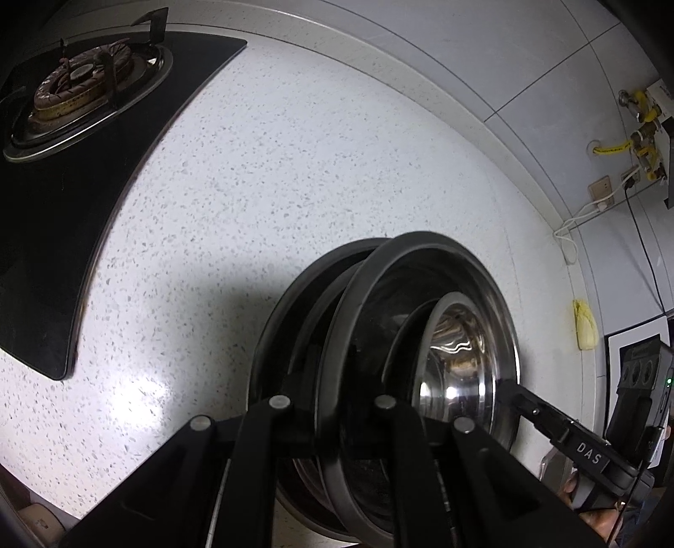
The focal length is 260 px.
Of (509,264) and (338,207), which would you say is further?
(509,264)

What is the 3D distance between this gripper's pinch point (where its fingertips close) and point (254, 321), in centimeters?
4.5

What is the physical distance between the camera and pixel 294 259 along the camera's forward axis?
0.156 meters

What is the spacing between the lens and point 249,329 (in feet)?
0.430

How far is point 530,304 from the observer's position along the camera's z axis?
12.23 inches

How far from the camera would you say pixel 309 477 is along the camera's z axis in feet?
0.293

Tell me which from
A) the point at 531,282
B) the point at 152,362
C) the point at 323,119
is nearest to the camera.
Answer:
the point at 152,362

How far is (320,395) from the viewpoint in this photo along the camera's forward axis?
0.265ft

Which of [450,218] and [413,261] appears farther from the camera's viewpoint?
[450,218]

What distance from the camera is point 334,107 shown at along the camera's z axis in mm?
232

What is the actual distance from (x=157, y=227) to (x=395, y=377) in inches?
5.82

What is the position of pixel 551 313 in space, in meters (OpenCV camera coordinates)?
(0.418, 0.057, 0.364)

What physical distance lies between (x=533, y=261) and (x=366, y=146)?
380 millimetres

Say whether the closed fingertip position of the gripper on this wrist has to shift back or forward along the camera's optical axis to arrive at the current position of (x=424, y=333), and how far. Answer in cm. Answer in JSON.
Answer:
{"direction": "back", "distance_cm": 2.5}

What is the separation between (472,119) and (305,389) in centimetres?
51.1

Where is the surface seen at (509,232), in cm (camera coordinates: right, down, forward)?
(28.2, -8.3, 34.2)

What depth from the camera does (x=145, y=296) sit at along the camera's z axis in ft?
0.359

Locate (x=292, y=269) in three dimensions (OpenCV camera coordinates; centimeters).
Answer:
(-2.5, -0.9, 15.3)

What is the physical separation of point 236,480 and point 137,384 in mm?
90

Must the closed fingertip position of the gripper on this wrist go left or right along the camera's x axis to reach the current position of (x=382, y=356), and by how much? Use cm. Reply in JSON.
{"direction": "right", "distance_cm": 2.2}

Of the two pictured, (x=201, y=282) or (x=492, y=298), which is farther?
(x=492, y=298)

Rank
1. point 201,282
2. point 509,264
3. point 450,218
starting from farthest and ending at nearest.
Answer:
1. point 509,264
2. point 450,218
3. point 201,282

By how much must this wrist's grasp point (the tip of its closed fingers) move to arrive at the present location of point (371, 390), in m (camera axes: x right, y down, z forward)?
(0.014, 0.003, -0.044)

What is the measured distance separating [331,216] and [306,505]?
180 mm

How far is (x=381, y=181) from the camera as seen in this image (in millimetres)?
219

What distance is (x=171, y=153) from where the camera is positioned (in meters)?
0.137

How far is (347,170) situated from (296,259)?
100 mm
